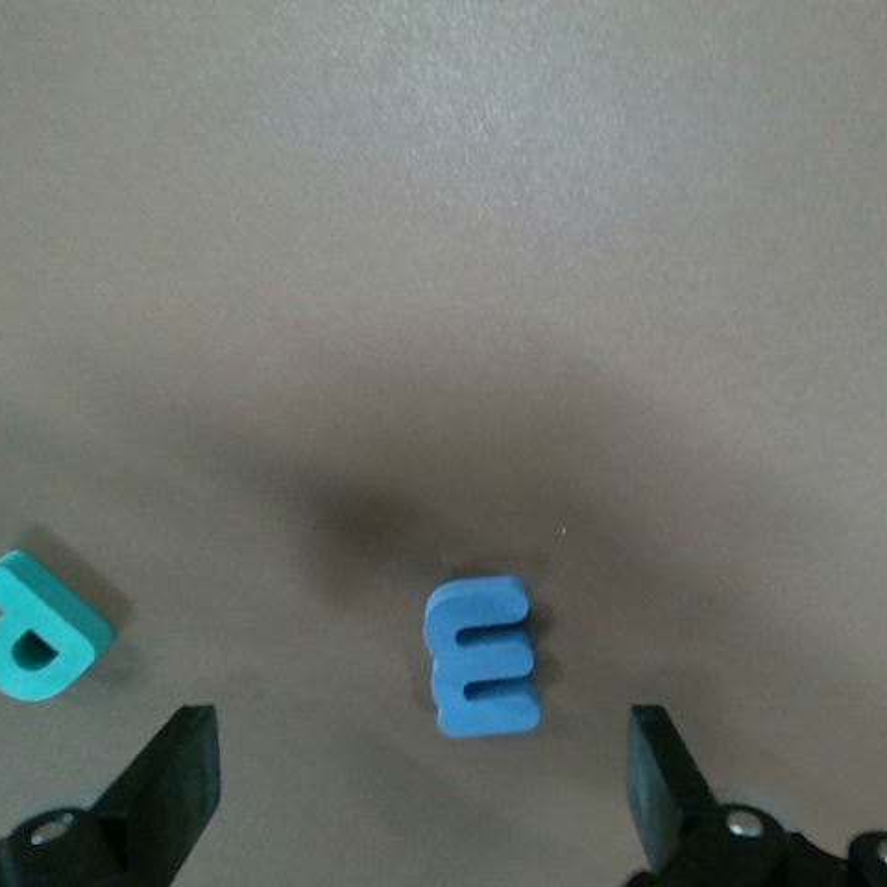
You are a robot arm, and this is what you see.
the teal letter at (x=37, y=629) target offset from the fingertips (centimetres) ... left: 8.8, up: 2.2, back: 0.0
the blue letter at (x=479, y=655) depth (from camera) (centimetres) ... 16.6
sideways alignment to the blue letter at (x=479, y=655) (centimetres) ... right: 1.3
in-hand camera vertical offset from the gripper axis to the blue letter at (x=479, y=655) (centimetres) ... up: 1.5
